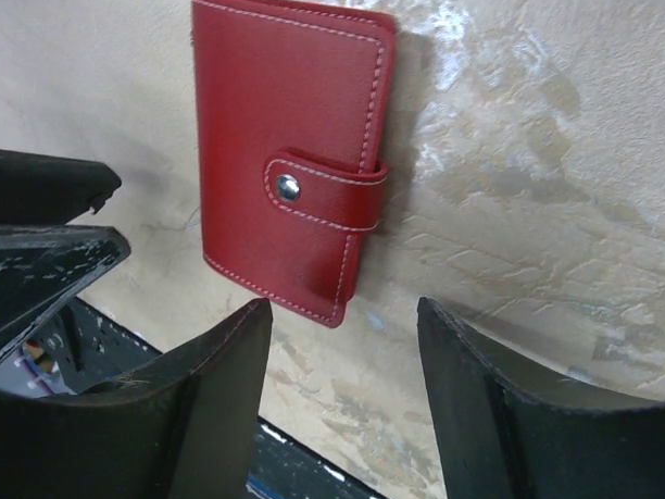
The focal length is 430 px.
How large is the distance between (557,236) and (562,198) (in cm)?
1.2

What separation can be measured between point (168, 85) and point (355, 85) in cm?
10.5

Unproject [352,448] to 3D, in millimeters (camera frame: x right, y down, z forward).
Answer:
(10, 103, 219)

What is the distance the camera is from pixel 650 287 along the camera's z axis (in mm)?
114

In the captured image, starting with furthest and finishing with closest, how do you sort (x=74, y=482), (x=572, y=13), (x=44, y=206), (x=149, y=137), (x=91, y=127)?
(x=91, y=127) → (x=149, y=137) → (x=44, y=206) → (x=572, y=13) → (x=74, y=482)

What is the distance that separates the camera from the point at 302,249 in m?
0.155

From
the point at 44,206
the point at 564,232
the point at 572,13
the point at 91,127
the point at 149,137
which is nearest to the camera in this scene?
the point at 572,13

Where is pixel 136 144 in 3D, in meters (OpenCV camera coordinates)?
(-0.098, -0.053, 0.217)

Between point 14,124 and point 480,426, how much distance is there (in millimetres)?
329

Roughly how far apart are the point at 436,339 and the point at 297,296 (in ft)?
0.223

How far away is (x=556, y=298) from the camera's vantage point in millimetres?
130

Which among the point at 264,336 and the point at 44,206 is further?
the point at 44,206

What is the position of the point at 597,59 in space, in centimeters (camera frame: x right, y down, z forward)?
(6.4, -4.6, 10.2)

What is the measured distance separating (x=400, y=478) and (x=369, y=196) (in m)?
0.151

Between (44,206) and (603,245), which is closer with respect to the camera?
(603,245)

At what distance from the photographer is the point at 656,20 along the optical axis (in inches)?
3.66

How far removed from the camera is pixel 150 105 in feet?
0.655

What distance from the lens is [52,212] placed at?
0.182 meters

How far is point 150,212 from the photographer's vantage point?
234mm

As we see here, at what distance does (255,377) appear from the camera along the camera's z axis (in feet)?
0.396

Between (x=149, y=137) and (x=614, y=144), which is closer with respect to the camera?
(x=614, y=144)

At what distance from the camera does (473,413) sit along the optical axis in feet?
0.263

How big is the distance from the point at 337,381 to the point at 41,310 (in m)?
0.124
